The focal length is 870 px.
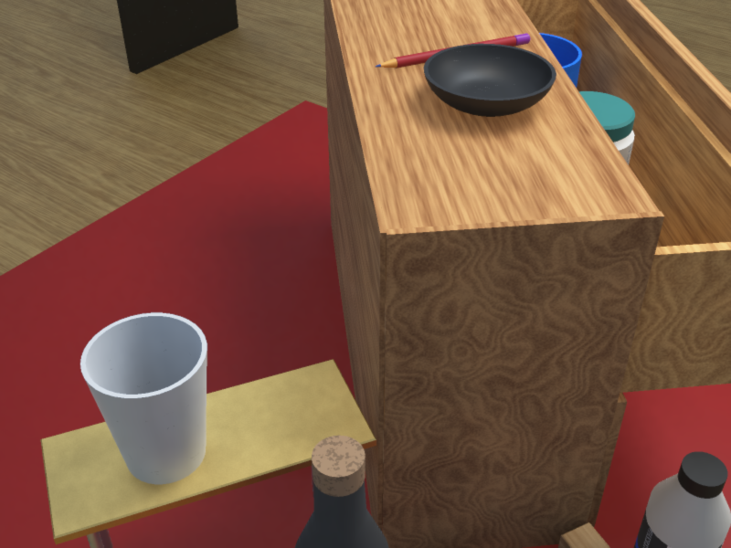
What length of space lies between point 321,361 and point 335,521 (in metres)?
0.39

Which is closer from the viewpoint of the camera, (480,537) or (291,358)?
(480,537)

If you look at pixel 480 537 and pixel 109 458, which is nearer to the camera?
pixel 109 458

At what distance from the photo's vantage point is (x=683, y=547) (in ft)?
1.97

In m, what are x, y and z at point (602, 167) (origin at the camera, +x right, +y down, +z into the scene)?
(0.152, -0.068, 0.556)

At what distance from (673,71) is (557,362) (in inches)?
11.78

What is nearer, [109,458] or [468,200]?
[468,200]

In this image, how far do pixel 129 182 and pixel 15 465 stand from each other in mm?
2049

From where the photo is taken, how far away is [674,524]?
1.963 ft

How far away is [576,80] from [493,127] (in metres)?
0.28

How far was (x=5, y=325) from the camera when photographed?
3.029ft

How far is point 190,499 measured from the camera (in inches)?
22.39

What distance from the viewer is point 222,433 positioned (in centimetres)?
60.9

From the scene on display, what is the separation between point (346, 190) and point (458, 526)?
0.966ft

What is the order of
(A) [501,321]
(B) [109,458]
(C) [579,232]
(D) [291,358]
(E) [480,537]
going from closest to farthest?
(C) [579,232] → (A) [501,321] → (B) [109,458] → (E) [480,537] → (D) [291,358]

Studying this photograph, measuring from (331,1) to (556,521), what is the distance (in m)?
0.49

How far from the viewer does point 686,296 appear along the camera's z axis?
1.859 ft

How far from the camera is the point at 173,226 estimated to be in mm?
1069

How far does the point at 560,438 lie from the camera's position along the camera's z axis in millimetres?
626

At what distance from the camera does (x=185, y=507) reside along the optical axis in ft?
2.42

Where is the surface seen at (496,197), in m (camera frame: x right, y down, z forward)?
(0.080, -0.047, 0.529)

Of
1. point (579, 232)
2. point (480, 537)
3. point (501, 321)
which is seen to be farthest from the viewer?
point (480, 537)

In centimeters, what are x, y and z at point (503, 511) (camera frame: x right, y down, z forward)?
(10.7, 18.5, 67.3)
